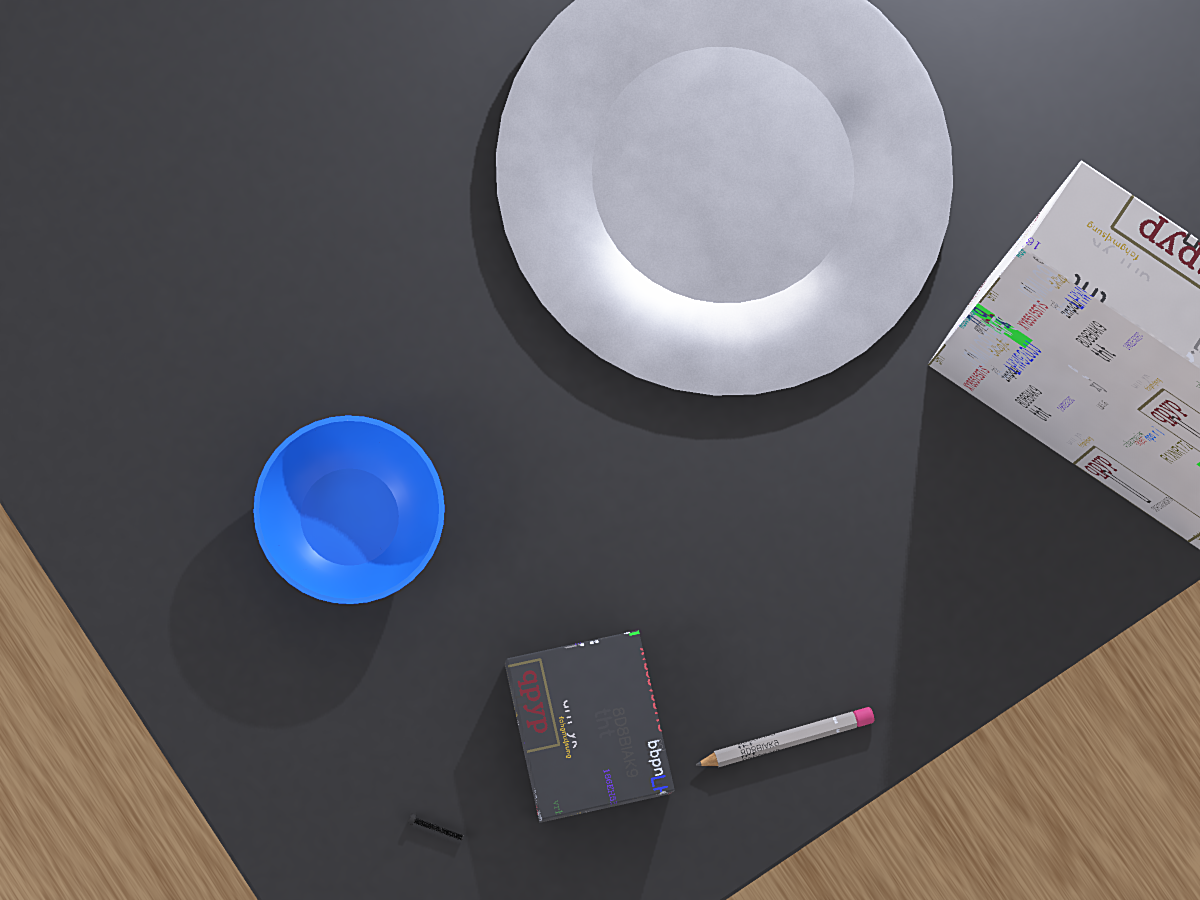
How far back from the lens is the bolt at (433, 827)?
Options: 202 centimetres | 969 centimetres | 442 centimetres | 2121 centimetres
202 centimetres
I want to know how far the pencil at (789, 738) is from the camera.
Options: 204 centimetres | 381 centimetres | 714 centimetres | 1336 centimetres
204 centimetres
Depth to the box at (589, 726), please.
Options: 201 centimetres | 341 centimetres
201 centimetres
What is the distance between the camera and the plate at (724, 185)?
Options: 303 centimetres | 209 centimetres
209 centimetres
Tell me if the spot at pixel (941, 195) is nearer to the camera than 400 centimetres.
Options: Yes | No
Yes
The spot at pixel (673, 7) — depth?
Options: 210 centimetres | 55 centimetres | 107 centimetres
210 centimetres
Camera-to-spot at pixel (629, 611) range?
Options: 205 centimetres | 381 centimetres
205 centimetres
